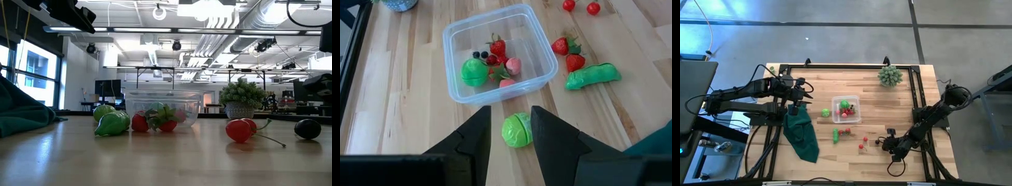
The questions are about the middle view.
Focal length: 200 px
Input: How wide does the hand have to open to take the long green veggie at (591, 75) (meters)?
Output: 0.030 m.
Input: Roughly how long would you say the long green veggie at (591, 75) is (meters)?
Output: 0.085 m.
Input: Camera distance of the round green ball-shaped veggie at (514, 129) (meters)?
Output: 0.290 m.
